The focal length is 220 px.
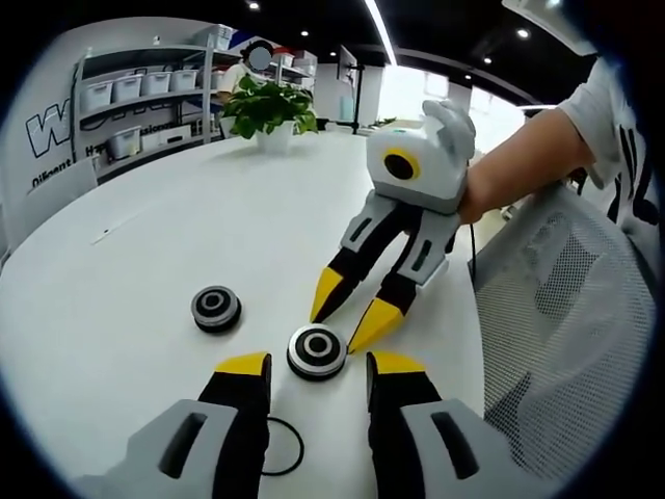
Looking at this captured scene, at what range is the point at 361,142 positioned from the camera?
1.173 meters

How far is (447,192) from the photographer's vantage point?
13.2 cm

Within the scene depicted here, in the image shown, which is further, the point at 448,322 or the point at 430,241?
the point at 448,322

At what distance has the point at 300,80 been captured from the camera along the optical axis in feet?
11.548

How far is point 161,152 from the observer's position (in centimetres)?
177.6

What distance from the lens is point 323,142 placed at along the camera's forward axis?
3.337 feet

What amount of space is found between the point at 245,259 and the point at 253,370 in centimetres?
17.3

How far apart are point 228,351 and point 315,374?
72 mm

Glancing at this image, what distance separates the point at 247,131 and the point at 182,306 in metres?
0.695

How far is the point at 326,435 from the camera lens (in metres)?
0.107

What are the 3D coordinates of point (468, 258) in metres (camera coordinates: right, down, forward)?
(0.215, 0.007, 0.290)

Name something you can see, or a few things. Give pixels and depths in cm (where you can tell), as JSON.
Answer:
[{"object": "mesh chair", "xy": [560, 311]}, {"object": "potted plant", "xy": [268, 105], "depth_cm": 59.6}]

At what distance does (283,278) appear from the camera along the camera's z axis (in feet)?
0.728

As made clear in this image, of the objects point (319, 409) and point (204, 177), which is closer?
point (319, 409)

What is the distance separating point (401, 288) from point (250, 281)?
0.478ft

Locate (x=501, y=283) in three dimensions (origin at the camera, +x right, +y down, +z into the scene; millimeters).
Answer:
(229, 39, 224)

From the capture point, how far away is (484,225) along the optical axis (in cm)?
212.5

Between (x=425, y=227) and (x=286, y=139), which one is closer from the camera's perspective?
(x=425, y=227)
